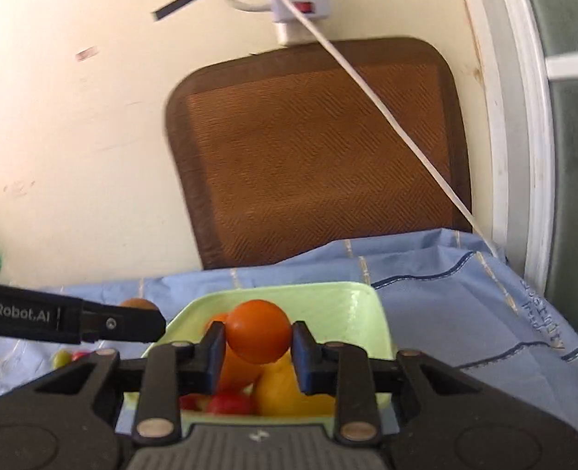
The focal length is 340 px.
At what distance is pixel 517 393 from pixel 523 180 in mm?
307

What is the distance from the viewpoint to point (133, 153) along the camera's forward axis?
0.441 metres

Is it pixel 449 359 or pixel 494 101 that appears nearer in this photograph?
pixel 449 359

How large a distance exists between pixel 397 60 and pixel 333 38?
0.084m

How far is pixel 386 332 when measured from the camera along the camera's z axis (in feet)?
0.698

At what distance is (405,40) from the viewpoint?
372 mm

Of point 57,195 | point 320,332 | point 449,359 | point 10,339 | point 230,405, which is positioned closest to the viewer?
point 230,405

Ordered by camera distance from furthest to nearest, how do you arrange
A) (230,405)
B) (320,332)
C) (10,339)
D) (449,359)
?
(10,339), (320,332), (449,359), (230,405)

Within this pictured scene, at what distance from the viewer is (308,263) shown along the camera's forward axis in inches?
16.95

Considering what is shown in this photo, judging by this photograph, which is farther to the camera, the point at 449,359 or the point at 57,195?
the point at 57,195

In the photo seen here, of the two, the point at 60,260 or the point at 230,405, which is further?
the point at 60,260

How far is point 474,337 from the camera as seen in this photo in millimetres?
266

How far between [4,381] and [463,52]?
713mm

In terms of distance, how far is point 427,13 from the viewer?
0.372m

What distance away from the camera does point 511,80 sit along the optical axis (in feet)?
1.141

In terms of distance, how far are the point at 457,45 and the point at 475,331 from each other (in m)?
0.368

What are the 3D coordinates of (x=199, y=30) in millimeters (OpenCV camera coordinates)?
(-113, -274, 390)

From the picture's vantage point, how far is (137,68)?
405 mm

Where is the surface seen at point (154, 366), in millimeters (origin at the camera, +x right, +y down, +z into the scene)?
(-34, 33, 78)

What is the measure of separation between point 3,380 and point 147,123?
0.384 m

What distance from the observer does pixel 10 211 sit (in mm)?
471

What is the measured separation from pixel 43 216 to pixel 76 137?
156 mm

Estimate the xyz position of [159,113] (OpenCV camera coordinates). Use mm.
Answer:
(-171, -166, 424)
